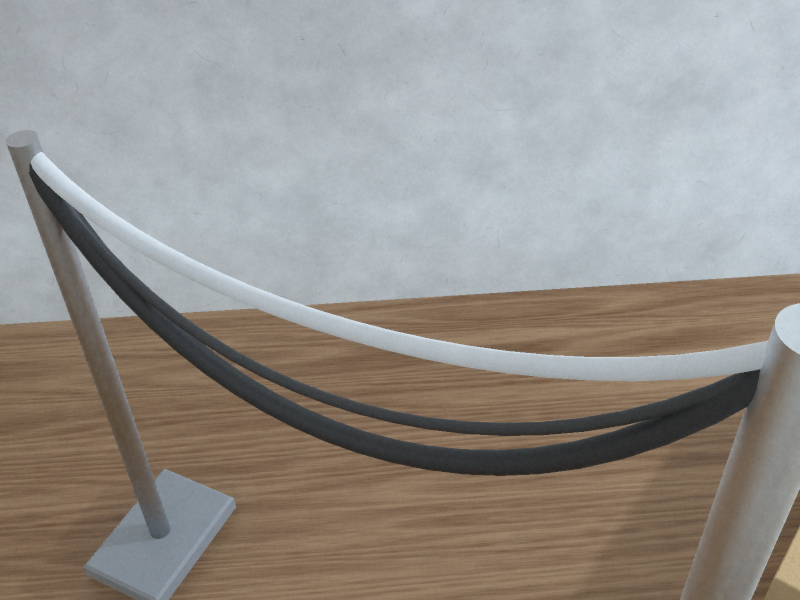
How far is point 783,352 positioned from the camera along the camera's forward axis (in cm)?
30.0

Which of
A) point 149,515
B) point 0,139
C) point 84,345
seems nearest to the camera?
point 84,345

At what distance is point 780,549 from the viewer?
2.103 feet

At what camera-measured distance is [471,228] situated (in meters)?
1.001

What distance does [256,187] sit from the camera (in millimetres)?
947

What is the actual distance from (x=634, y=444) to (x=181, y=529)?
15.07 inches

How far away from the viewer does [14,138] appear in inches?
17.01

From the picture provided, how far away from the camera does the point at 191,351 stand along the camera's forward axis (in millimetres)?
475

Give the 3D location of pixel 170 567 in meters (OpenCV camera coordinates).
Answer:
(-0.152, 0.177, 0.626)

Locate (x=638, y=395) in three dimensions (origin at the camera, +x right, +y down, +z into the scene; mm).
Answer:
(187, 75, 744)

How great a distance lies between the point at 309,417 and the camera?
0.469 meters

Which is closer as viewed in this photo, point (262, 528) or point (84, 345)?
point (84, 345)

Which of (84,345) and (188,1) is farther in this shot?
(188,1)

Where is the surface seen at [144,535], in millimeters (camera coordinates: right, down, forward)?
(-174, 160, 645)

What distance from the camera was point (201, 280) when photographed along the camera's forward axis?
0.431 m

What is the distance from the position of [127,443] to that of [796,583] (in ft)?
1.330

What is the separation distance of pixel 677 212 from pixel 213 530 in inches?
23.80

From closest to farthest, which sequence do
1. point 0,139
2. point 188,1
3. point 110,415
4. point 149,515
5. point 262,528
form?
point 110,415, point 149,515, point 262,528, point 188,1, point 0,139

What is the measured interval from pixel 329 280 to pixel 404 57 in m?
0.279

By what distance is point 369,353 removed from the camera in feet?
2.576

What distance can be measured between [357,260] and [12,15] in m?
0.408

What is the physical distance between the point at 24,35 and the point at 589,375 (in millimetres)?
664

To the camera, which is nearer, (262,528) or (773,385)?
(773,385)
